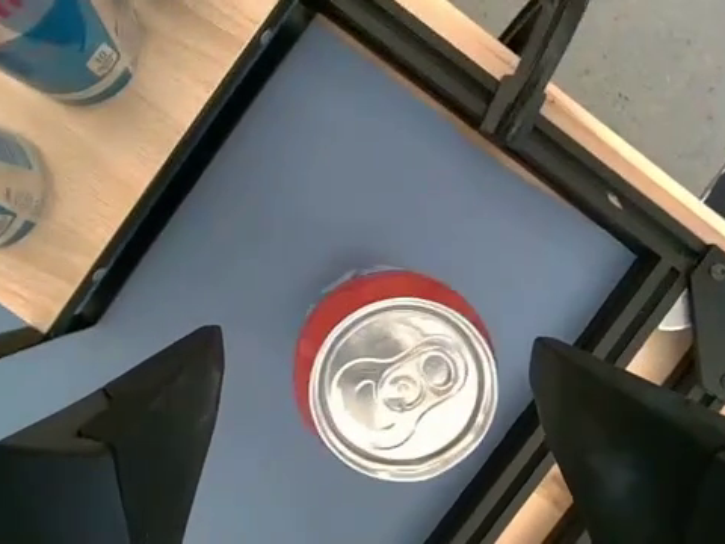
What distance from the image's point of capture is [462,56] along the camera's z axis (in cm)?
23.0

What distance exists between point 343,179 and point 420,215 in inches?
1.77

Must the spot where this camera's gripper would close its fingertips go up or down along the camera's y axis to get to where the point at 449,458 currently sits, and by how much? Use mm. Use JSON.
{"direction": "down", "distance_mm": 34}

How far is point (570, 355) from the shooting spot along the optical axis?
3.70 inches

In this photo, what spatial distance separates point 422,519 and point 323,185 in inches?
7.68

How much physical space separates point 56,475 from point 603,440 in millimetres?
80

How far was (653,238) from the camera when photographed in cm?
23.8

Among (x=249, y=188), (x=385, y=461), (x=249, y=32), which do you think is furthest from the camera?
(x=249, y=188)

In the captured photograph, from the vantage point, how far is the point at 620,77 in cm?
99.6

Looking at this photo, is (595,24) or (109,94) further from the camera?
(595,24)

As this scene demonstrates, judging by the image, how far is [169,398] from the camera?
0.076m

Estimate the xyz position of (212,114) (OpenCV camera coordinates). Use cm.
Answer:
(-6.4, -6.7, 20.5)

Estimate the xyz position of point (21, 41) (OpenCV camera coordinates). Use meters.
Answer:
(-0.097, -0.066, 0.132)

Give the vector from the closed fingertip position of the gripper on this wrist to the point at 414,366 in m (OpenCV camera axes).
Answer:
(0.010, 0.007, 0.027)

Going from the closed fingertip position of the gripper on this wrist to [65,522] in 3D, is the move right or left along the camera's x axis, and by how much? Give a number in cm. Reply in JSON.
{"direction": "left", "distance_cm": 3.7}

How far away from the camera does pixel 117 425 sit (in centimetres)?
6.2

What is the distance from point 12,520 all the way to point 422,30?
9.35 inches

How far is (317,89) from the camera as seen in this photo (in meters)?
0.252

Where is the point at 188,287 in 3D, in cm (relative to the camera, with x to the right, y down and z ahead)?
(-9.4, 0.9, 25.7)

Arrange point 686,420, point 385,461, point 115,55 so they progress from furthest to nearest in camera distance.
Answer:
1. point 115,55
2. point 385,461
3. point 686,420

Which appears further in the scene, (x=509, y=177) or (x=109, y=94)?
(x=509, y=177)

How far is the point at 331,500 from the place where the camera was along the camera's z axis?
273mm

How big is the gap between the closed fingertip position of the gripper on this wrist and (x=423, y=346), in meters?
0.030

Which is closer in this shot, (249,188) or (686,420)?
(686,420)

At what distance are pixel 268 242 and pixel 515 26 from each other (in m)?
0.167

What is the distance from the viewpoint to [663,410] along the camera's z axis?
0.073 meters
